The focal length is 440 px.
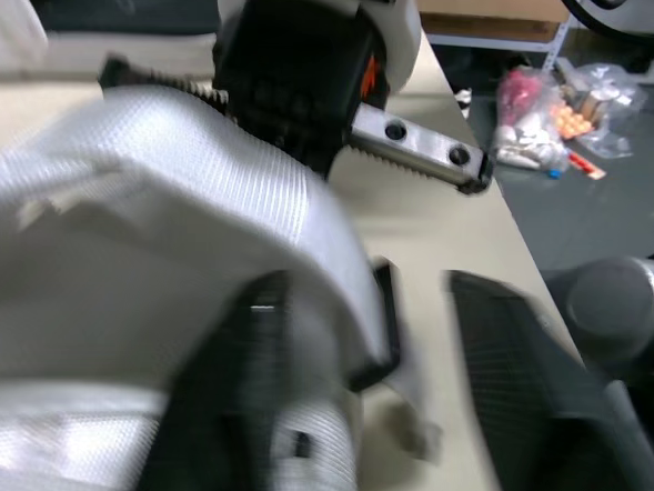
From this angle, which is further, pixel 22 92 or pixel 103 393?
pixel 22 92

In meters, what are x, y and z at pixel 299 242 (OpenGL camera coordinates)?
(-0.005, 0.000, -0.078)

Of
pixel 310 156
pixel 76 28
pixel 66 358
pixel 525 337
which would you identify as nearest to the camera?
pixel 525 337

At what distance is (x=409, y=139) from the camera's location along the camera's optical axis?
0.396ft

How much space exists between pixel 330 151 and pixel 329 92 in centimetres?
1.6

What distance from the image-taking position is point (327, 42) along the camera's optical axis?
0.365ft

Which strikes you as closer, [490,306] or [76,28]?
[490,306]

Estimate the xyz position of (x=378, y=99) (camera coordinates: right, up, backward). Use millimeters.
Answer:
(16, 45, -136)

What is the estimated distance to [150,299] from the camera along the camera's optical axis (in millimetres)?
93

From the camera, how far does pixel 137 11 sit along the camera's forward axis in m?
0.260

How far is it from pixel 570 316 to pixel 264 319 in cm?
31.9

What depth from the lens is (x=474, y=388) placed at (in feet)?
0.258

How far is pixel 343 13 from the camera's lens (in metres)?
0.115

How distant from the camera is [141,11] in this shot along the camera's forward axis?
0.261 metres

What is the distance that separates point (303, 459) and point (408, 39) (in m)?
0.116

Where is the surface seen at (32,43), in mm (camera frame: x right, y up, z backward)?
(-162, 111, -240)

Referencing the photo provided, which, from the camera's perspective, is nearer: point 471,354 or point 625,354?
point 471,354

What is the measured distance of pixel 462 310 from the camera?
90 millimetres

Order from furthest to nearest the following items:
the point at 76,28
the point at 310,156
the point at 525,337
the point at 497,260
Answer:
the point at 76,28 → the point at 497,260 → the point at 310,156 → the point at 525,337

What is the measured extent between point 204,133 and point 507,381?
68mm

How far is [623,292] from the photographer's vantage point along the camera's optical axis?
30.1cm

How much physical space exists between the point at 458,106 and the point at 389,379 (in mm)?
220

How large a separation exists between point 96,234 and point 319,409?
5.8cm
